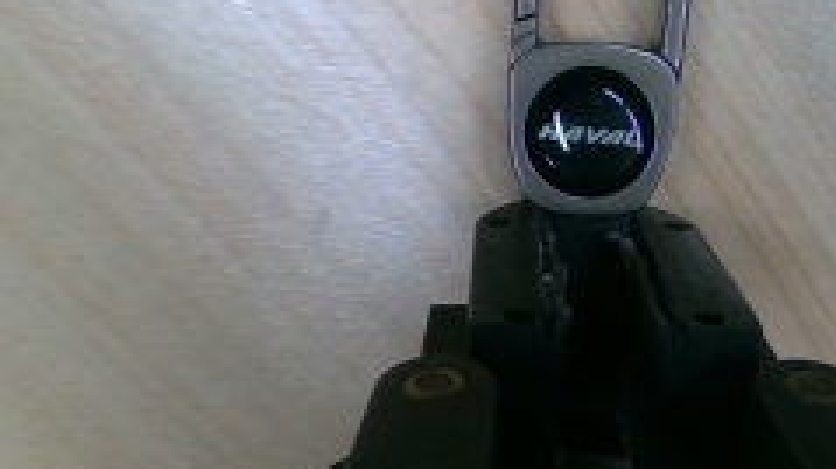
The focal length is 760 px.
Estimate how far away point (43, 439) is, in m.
0.12
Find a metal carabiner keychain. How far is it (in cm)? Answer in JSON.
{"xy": [599, 85], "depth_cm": 7.8}
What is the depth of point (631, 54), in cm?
7.7
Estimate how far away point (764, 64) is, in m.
0.10
